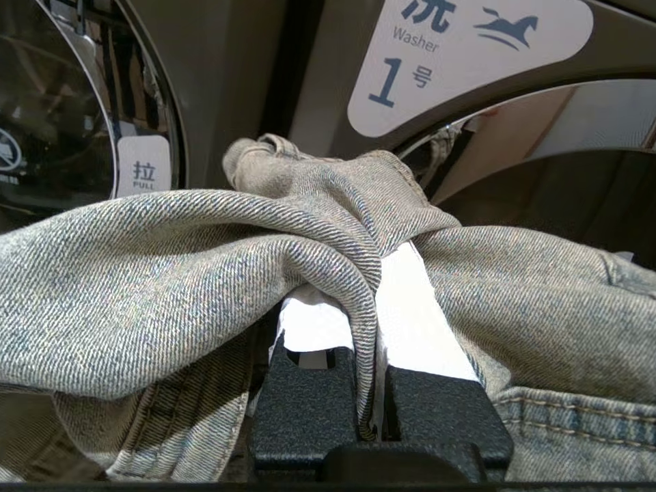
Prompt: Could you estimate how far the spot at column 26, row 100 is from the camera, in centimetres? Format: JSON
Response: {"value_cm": 43.1}

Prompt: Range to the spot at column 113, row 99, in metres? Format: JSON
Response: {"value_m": 0.421}

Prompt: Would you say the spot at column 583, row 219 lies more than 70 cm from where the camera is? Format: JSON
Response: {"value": false}

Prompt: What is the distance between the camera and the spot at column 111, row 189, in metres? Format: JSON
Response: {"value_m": 0.498}

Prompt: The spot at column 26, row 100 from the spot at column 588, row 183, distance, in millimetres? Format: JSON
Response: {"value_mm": 551}

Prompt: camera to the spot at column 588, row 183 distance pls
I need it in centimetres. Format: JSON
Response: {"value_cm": 42.1}

